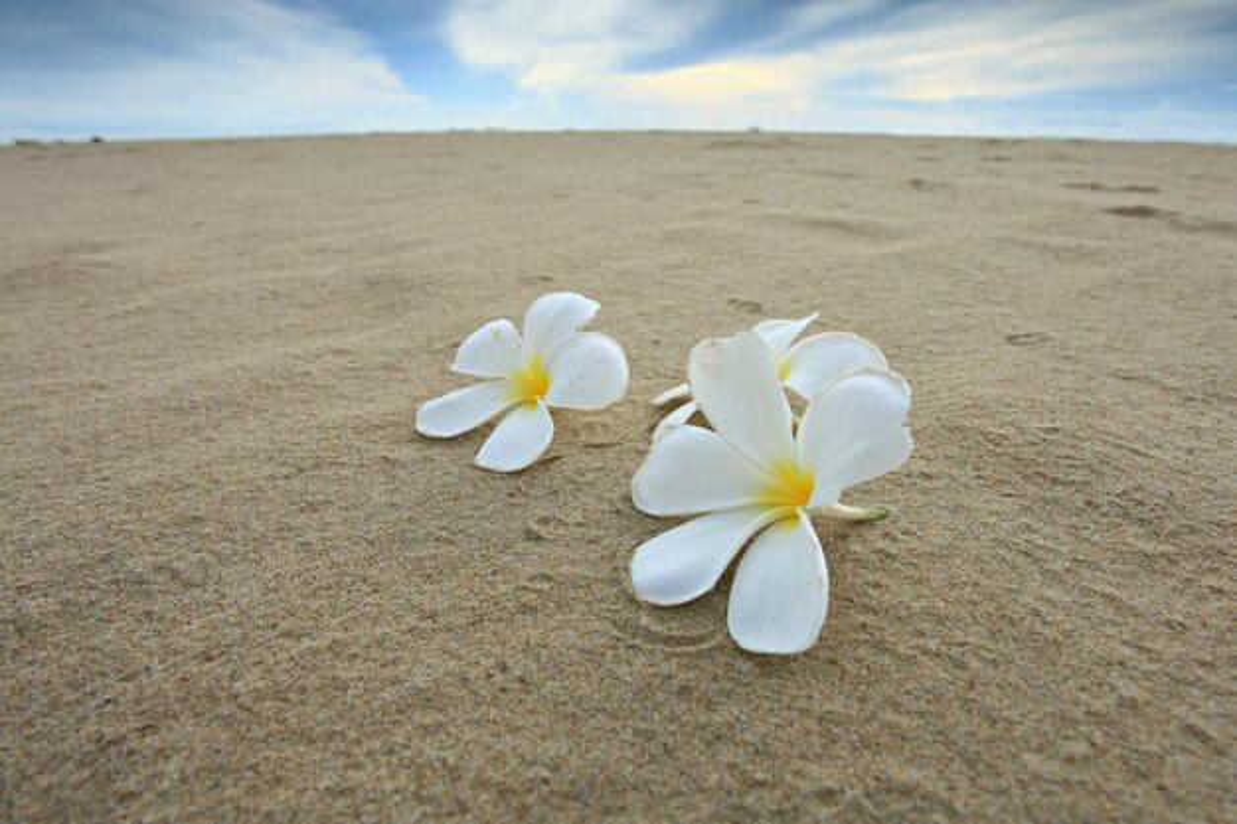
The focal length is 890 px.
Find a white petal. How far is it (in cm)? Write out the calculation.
Position in the image: (779, 591)
Edge pixels: (765, 651), (801, 514)
Span in pixels = √((801 − 765)² + (651 − 514)²) = 142 px
True span ≈ 3.6 cm
Depth = focal length × true span / span in pixels = 890 × 3.6 / 142 = 22.6 cm
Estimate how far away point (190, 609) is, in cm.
25.5
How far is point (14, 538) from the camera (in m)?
0.291
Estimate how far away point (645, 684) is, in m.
0.224
